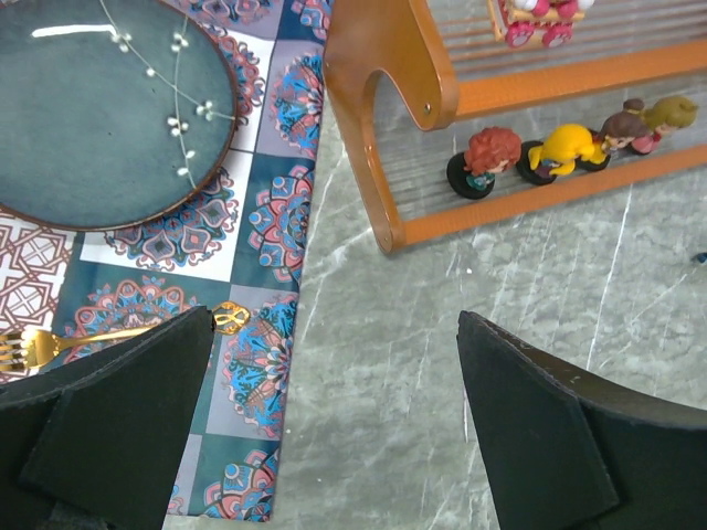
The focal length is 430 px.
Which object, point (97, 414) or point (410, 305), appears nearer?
point (97, 414)

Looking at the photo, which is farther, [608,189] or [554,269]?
[608,189]

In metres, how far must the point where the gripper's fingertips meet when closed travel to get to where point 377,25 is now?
0.214

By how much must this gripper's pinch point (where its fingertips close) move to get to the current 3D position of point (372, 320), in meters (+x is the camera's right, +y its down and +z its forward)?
(0.024, 0.027, 0.220)

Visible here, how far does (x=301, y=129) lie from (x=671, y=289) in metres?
0.404

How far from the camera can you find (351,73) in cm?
33.8

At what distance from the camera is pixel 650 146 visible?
429mm

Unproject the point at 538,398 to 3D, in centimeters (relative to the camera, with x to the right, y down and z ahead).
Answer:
(3.7, 2.6, 8.5)

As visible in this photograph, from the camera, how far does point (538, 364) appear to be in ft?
0.309

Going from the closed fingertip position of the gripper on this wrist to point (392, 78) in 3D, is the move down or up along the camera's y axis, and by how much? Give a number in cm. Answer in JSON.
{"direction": "up", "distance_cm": 13.8}

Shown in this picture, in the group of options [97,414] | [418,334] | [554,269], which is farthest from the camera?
[554,269]

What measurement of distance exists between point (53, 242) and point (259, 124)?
7.49 inches

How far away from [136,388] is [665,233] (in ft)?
1.720

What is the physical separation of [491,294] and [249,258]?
218mm

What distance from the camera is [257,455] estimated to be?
0.323 m

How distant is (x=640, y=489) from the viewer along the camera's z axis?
5.8 centimetres

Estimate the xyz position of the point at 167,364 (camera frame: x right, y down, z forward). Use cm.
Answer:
(-4.8, 2.5, 11.3)

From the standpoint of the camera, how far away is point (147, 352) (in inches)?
4.01

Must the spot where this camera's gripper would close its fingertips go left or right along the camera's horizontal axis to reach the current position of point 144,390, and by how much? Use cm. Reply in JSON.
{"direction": "left", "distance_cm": 4.3}

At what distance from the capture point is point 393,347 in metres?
0.368

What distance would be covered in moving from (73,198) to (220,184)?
10.9cm

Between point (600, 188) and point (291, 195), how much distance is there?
0.299 metres

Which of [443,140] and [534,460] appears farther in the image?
[443,140]

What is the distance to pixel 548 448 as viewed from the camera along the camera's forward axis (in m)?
0.081

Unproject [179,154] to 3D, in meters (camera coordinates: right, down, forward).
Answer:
(-0.141, -0.093, 0.352)

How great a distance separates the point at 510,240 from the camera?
0.412 m

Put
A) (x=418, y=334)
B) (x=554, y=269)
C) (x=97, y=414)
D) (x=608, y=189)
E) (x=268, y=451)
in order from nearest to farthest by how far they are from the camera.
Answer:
1. (x=97, y=414)
2. (x=268, y=451)
3. (x=418, y=334)
4. (x=554, y=269)
5. (x=608, y=189)
